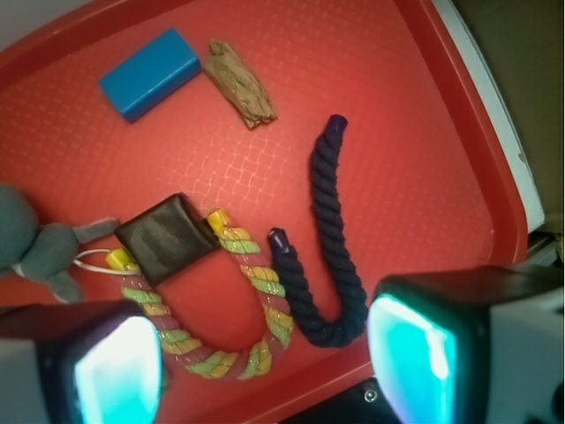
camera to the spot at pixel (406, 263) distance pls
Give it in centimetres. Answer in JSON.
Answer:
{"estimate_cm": 20.5}
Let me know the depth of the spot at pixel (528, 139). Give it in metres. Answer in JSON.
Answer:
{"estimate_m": 0.215}
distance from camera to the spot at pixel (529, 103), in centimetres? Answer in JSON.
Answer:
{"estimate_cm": 20.2}
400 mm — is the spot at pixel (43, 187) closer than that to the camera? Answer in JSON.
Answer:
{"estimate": true}
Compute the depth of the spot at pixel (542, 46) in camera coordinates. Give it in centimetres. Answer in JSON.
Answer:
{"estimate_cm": 17.1}
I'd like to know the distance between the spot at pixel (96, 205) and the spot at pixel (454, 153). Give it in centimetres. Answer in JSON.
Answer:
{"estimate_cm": 25.4}
